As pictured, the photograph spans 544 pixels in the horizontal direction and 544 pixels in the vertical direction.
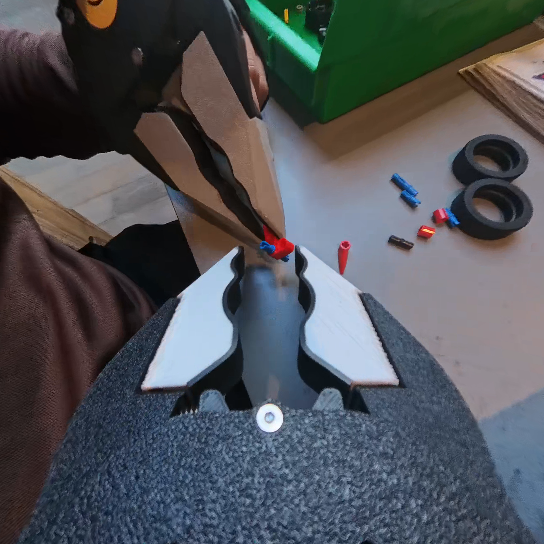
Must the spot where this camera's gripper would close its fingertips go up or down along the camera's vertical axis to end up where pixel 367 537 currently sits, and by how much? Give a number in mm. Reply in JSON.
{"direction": "down", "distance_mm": 57}

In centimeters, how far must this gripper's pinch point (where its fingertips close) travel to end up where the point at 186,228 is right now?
7.6

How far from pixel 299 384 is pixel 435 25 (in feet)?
0.929

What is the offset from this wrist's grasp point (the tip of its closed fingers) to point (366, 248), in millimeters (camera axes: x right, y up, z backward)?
(69, 3, -12)

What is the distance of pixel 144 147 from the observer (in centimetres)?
13.5

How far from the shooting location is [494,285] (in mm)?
148

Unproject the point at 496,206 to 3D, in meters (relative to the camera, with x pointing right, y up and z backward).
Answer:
(0.165, 0.048, -0.168)

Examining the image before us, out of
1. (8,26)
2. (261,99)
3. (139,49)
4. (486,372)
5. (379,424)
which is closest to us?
(379,424)

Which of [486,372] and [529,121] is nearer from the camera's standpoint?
[486,372]

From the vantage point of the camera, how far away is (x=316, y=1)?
247 mm

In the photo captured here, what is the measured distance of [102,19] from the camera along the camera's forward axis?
0.109 meters

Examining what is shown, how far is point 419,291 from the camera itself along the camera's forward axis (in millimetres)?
151

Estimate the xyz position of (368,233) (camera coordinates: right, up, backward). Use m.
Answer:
(0.071, 0.029, -0.169)

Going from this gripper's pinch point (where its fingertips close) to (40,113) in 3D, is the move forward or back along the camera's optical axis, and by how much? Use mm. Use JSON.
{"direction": "forward", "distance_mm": 60}

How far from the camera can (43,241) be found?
193 mm

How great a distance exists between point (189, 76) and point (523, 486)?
0.260 m

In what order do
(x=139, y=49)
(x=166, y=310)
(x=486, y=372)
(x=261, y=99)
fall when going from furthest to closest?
(x=261, y=99)
(x=486, y=372)
(x=139, y=49)
(x=166, y=310)

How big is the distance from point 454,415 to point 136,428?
76mm

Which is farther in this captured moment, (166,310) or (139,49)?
(139,49)

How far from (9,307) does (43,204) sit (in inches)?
24.79

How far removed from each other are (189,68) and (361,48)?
13.0 cm

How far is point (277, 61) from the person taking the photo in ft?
0.633

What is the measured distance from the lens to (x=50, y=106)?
20.9cm

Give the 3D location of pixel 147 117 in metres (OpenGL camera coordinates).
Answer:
(-0.069, 0.086, -0.127)

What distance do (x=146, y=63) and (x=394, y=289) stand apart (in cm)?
18.9

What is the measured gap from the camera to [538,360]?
0.132 m

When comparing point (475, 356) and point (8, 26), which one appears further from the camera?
point (8, 26)
